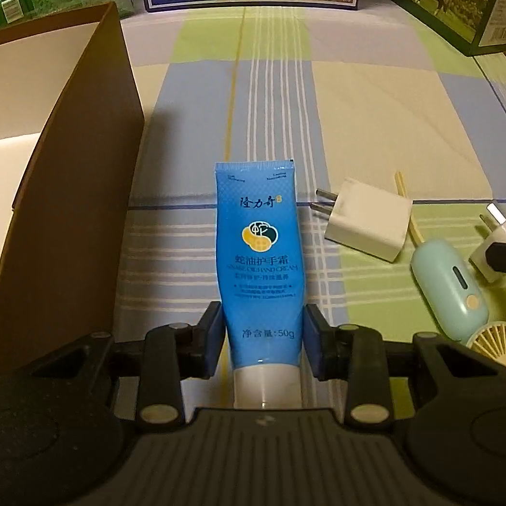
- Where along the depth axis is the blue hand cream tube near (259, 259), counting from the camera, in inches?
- 7 inches
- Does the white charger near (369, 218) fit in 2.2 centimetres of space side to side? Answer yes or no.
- no
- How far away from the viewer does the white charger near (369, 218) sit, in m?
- 0.22 metres
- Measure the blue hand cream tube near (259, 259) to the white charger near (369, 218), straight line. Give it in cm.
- 9 centimetres
